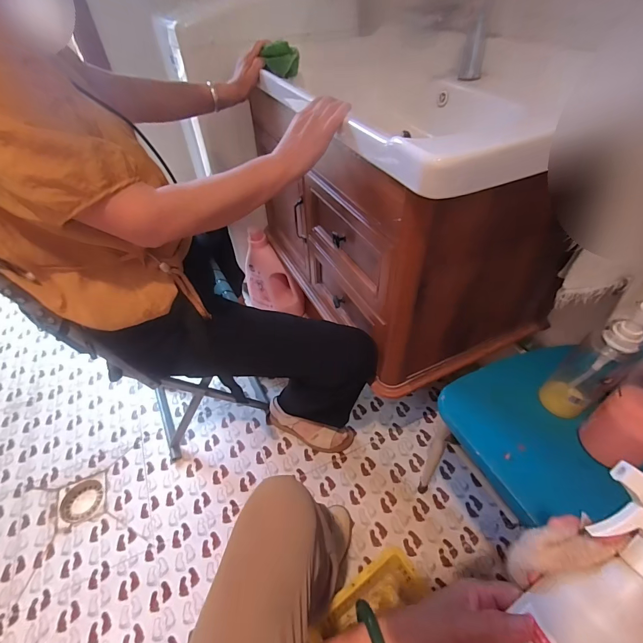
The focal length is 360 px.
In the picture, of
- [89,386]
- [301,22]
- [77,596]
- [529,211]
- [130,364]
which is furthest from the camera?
[89,386]

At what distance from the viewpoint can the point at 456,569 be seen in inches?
30.92

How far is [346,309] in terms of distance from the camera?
827mm

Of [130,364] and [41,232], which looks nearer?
[41,232]

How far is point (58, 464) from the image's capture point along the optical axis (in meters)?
1.00

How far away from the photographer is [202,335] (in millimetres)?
676

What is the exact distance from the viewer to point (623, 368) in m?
0.48

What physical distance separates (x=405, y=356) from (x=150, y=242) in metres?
0.49

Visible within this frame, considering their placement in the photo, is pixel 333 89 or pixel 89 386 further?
pixel 89 386

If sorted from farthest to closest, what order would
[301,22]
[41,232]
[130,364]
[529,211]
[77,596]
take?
[301,22], [77,596], [130,364], [529,211], [41,232]

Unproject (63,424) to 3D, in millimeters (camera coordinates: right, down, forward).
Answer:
(-796, 317, 1099)

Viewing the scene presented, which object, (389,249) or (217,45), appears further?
(217,45)

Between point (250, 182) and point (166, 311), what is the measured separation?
25.2cm

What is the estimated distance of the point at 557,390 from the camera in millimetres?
590

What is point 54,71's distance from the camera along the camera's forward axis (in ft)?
1.31

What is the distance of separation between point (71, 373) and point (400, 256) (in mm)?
1242

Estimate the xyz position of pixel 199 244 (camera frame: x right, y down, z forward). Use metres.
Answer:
(-0.319, -0.203, 0.934)

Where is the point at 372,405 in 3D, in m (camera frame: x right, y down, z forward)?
(0.156, 0.257, 1.097)

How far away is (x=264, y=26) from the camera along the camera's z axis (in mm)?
887

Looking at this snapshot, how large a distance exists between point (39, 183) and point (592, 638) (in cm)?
62.7

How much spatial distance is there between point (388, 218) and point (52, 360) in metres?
1.33

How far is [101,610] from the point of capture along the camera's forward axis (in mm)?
765

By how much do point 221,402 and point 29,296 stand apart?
66.5cm
